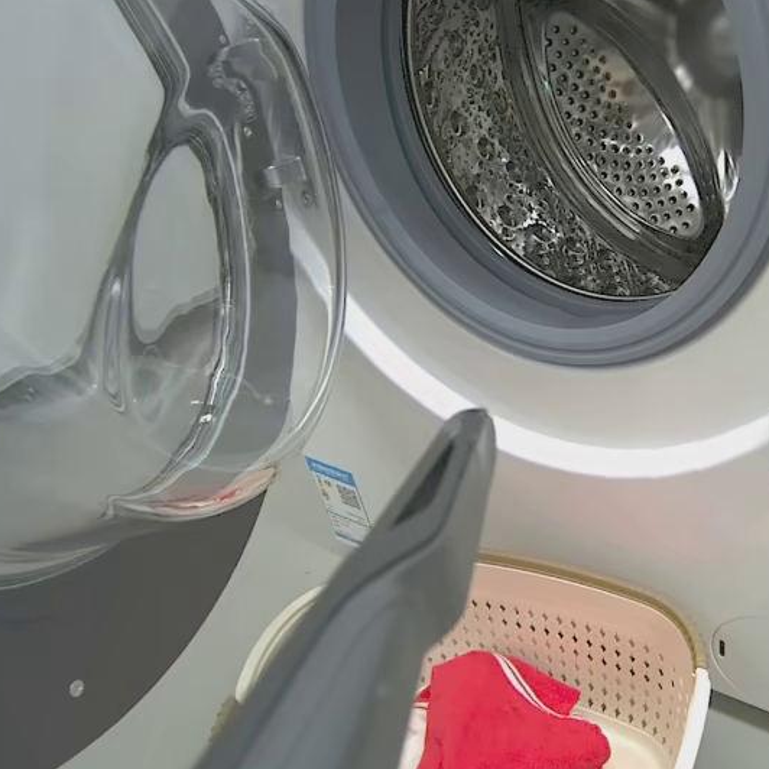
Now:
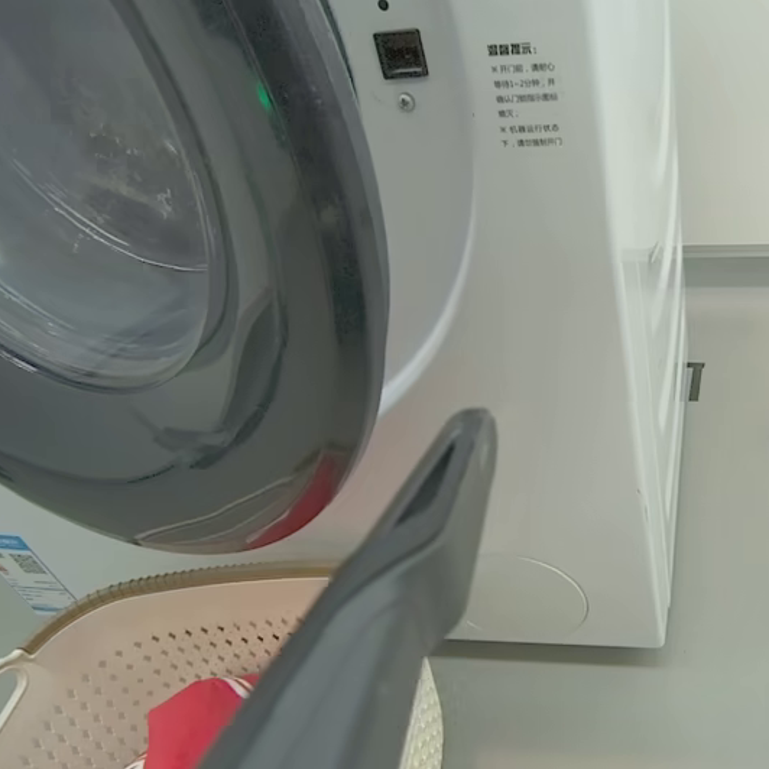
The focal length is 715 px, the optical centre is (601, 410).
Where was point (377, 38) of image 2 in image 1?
out of view
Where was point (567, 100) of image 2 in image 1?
out of view
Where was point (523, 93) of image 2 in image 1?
out of view
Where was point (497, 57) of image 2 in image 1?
out of view
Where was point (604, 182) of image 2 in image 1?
out of view
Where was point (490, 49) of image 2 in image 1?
out of view
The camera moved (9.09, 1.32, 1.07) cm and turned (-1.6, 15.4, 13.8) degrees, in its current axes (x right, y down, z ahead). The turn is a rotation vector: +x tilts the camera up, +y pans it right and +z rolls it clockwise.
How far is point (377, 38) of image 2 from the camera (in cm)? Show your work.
Match in image 1: out of view, so can't triangulate
Depth: about 32.5 cm
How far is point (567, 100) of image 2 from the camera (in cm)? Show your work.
Match in image 1: out of view, so can't triangulate
Depth: about 31.5 cm
